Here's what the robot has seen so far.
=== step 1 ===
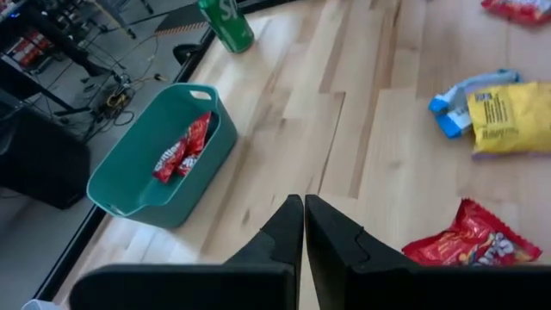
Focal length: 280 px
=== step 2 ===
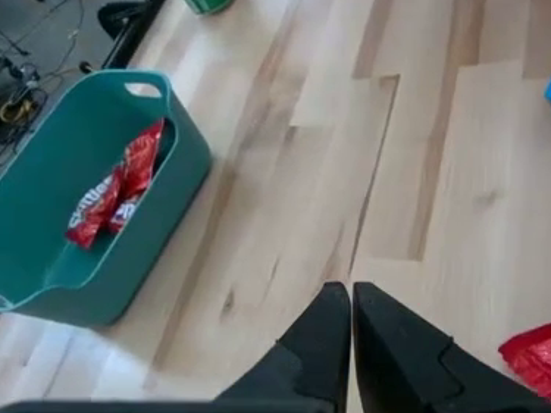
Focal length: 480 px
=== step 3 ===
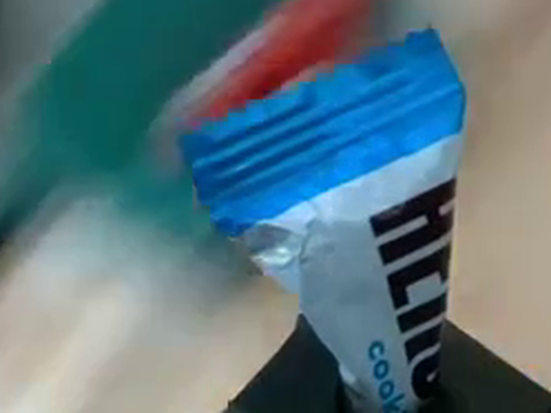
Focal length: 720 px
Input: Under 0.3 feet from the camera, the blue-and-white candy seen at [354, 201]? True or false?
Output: True
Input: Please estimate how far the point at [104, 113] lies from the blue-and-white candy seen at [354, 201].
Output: Roughly 1.1 feet in a straight line.
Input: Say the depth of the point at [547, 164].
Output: Roughly 1.0 feet from the viewpoint.
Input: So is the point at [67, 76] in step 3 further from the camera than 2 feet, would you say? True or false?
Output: False
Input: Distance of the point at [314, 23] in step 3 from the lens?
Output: Its depth is about 1.2 feet.
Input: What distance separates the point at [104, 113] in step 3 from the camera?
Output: About 1.3 feet.
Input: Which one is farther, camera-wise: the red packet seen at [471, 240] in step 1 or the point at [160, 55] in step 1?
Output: The point at [160, 55] in step 1 is the farther one.
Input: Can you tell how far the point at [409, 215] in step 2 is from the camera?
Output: Depth: 1.0 feet.
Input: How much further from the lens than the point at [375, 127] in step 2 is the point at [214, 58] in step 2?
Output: It's 0.5 feet farther away.
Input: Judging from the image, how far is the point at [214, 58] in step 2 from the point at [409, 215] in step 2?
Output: Roughly 1.0 feet in a straight line.
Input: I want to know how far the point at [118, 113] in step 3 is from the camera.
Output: Looks like 1.3 feet.
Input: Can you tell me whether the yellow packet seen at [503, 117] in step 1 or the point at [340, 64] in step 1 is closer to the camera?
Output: The yellow packet seen at [503, 117] in step 1 is closer to the camera.
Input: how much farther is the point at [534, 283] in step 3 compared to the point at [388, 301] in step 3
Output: I'd say 0.6 feet.
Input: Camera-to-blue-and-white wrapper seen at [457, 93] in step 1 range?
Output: 0.9 feet or so.
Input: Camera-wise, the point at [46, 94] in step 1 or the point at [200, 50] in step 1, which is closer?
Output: The point at [200, 50] in step 1, it seems.
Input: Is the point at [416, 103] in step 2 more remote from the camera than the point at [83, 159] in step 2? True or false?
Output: False
